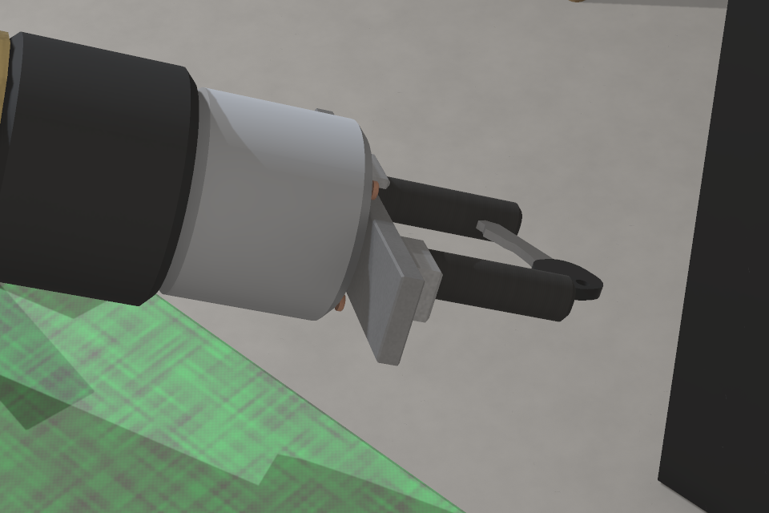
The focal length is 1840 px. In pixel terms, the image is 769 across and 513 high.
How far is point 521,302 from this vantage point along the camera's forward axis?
481 mm

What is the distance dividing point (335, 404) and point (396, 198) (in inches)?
50.05

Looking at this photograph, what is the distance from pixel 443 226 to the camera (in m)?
0.527

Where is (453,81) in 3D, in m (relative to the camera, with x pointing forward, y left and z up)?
(2.133, -0.080, 0.203)

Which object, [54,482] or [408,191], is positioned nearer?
[408,191]

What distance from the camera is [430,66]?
2153 millimetres

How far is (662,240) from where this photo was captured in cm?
193.9

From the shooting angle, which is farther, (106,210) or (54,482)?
(54,482)

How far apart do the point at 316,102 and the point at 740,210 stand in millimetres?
778

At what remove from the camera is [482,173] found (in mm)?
2018

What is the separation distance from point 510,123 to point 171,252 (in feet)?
5.376

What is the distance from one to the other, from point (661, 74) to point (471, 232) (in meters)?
1.648

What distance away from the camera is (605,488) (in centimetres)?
170.3

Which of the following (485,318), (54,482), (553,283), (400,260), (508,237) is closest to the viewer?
(400,260)

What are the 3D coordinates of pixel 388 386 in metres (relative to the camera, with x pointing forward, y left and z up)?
(1.796, -0.004, -0.127)

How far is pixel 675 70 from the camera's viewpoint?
214.3 centimetres

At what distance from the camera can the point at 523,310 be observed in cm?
48.3
